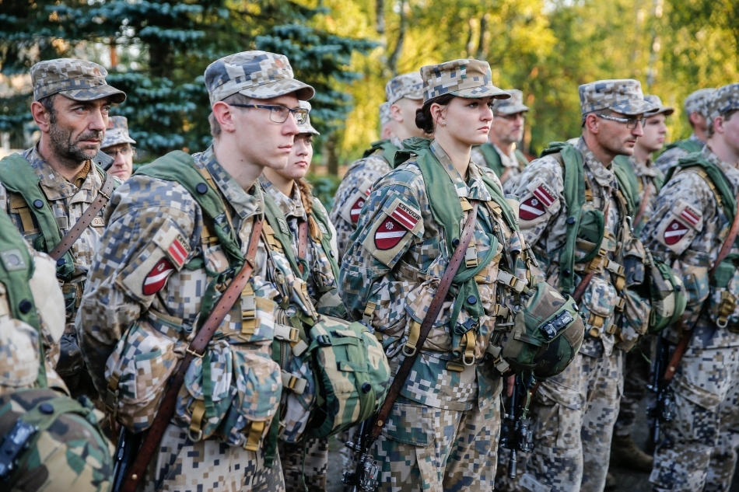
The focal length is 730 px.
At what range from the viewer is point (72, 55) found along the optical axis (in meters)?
9.78

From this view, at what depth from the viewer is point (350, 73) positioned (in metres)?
10.2

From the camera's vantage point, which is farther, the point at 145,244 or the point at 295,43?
the point at 295,43

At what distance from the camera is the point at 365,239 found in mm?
3934

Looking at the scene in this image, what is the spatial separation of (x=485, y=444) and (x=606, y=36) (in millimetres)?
23669

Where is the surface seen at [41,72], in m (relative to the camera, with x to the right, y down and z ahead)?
(-1.88, -0.99, 4.16)

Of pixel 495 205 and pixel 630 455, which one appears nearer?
pixel 495 205

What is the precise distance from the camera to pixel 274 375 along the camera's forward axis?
300cm

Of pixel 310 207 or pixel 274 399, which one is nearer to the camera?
pixel 274 399

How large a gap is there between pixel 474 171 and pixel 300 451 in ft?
6.63

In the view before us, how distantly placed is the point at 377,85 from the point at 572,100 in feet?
31.5

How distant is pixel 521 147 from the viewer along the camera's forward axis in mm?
34125

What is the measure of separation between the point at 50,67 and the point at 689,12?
1443 centimetres

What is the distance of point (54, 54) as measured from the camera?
30.7 ft

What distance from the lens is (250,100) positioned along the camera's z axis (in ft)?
10.1

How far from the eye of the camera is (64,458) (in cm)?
229

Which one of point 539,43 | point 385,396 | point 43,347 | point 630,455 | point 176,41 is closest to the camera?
point 43,347

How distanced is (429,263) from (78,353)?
1878 millimetres

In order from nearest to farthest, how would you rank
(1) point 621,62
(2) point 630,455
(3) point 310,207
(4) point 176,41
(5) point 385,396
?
(5) point 385,396 < (3) point 310,207 < (2) point 630,455 < (4) point 176,41 < (1) point 621,62

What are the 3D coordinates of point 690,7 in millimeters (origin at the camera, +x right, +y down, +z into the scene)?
(6671, -4965, 15133)

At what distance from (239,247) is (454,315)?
51.4 inches

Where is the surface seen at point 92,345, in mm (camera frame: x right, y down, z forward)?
(-1112, 400, 2928)

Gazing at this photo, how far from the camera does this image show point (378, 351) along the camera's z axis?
3.34 m
